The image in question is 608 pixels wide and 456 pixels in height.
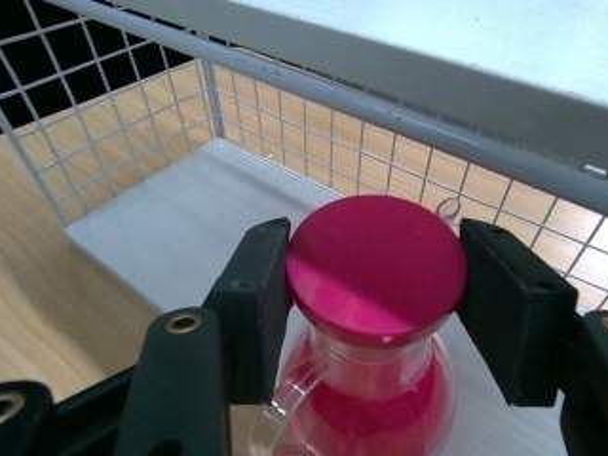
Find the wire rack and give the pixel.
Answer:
(468, 143)

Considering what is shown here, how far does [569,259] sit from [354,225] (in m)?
0.263

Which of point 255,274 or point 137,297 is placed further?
point 137,297

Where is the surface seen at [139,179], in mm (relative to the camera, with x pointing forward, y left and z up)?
(376, 144, 43)

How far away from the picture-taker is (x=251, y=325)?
0.238ft

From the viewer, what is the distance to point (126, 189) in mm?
366

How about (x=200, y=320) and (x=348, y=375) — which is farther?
(x=348, y=375)

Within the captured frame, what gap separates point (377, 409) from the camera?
0.105 meters

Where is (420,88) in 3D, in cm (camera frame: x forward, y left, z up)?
(7.1, -2.1, 2.4)

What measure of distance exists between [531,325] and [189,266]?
0.791ft

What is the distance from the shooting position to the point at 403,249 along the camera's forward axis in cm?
8.9

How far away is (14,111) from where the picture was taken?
0.846 m

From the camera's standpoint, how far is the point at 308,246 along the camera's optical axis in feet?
0.303

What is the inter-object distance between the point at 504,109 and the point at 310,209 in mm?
253

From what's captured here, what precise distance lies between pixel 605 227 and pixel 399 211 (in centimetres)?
30.4

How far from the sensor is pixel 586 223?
1.023ft

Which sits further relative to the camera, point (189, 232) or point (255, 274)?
point (189, 232)

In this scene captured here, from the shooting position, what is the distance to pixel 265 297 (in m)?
0.073
